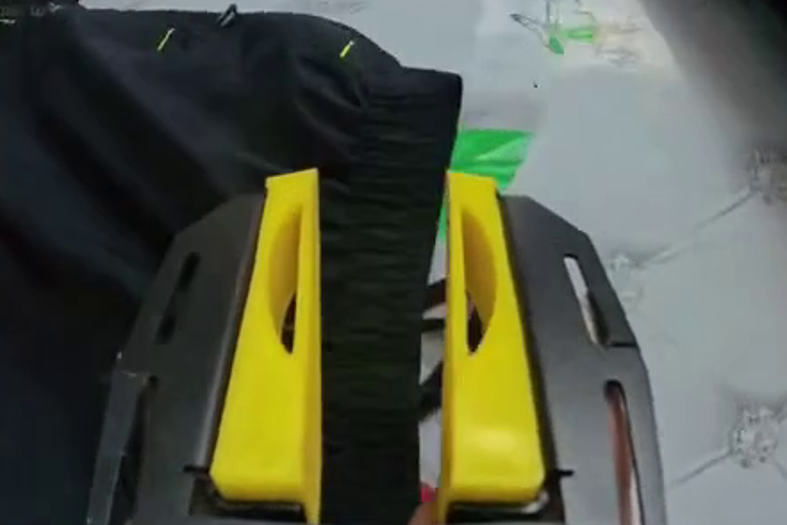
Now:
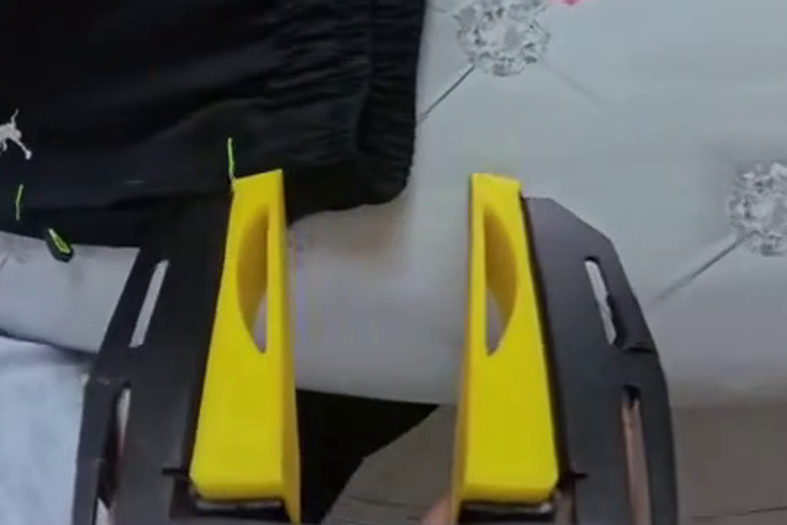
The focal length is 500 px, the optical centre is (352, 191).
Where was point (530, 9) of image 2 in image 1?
out of view
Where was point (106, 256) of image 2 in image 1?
out of view
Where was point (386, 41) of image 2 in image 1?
out of view
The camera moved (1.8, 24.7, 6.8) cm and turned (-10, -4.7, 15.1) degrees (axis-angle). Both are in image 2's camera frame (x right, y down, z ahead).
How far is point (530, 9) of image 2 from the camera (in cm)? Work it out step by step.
Match in image 1: out of view, so can't triangulate
Estimated depth ≈ 18.1 cm
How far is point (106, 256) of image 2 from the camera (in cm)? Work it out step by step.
Match in image 1: out of view, so can't triangulate
Estimated depth ≈ 25.3 cm
